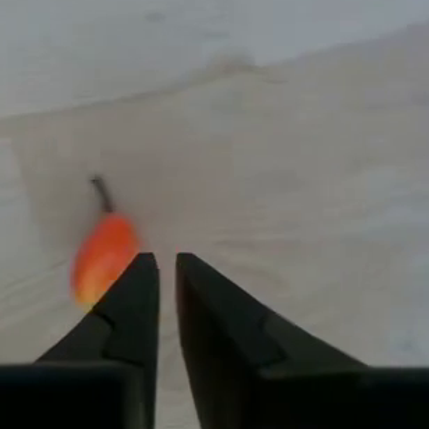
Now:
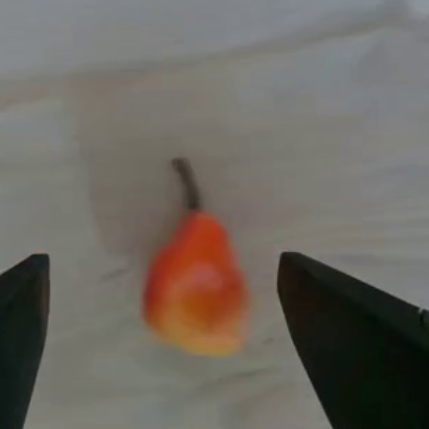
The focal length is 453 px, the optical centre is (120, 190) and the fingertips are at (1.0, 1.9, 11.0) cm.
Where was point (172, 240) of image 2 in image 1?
[92, 236]
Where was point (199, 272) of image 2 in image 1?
[109, 255]
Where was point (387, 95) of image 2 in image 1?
[244, 123]
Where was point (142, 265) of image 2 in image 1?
[73, 256]
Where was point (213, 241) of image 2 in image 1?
[122, 235]
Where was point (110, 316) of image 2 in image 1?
[52, 299]
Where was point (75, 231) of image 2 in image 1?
[24, 235]
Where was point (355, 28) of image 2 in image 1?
[215, 77]
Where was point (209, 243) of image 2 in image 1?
[118, 237]
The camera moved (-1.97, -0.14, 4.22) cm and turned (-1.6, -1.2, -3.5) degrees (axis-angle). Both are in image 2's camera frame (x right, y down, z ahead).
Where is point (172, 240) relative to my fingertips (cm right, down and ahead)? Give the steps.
In image 1: (92, 236)
Lens distortion: small
With the camera's turn undone = (92, 236) rotated by (1.6, 1.2, 3.5) degrees = (99, 222)
Parallax in x = 99 − 172 = -73 px
Pixels from centre = 99 − 120 = -21 px
Depth = (focal length × move right − pixels from centre × move ahead) / parallax = (453 × (-1.97) − (-21) × 4.22) / (-73) = (-892.41 − (-88.62)) / (-73) = -803.79 / (-73) = 11.0 cm
Right of the camera = (x − centre x) × depth / focal length = (172 − 120) × 11.0 / 453 = 1.3 cm
Down from the camera = (y − centre y) × depth / focal length = (240 − 190) × 11.0 / 453 = 1.2 cm
From the fingertips = (right, down, depth) − fingertips = (1.3, 1.2, 11.0) − (1.0, 1.9, 11.0) = (0.3, -0.7, 0.0) cm
Is that point where the fingertips would close? yes
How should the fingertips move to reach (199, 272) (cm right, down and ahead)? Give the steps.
In image 1: (109, 255)
Lens distortion: small
With the camera's turn undone = (109, 255) rotated by (1.6, 1.2, 3.5) degrees = (115, 242)
Parallax in x = 115 − 199 = -84 px
Pixels from centre = 115 − 120 = -5 px
Depth = (focal length × move right − pixels from centre × move ahead) / parallax = (453 × (-1.97) − (-5) × 4.22) / (-84) = (-892.41 − (-21.1)) / (-84) = -871.31 / (-84) = 10.4 cm
Right of the camera = (x − centre x) × depth / focal length = (199 − 120) × 10.4 / 453 = 1.8 cm
Down from the camera = (y − centre y) × depth / focal length = (272 − 190) × 10.4 / 453 = 1.9 cm
From the fingertips = (right, down, depth) − fingertips = (1.8, 1.9, 10.4) − (1.0, 1.9, 11.0) = (0.8, 0.0, -0.6) cm
Is that point where the fingertips would close? yes
